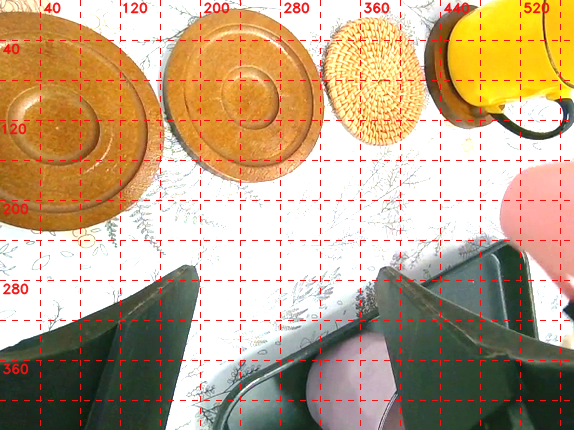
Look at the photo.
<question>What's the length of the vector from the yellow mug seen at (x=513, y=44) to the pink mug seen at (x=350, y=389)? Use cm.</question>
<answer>Approx. 27.0 centimeters</answer>
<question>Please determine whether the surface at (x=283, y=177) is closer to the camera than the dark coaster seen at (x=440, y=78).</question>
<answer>Yes</answer>
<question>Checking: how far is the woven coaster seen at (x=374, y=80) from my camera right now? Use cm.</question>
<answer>Approx. 30.0 centimeters</answer>
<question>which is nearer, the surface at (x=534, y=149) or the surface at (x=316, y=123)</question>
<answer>The surface at (x=316, y=123)</answer>
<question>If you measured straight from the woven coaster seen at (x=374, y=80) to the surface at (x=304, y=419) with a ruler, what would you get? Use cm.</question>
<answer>Approx. 26.7 centimeters</answer>
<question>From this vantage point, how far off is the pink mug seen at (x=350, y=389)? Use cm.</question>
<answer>Approx. 24.0 centimeters</answer>
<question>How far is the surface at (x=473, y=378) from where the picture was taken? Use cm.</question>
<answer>Approx. 7.0 centimeters</answer>
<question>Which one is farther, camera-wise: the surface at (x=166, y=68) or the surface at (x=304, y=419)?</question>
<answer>The surface at (x=304, y=419)</answer>
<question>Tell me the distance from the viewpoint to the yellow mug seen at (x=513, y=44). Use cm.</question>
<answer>Approx. 27.5 centimeters</answer>
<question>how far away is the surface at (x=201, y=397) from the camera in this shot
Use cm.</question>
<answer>Approx. 24.9 centimeters</answer>
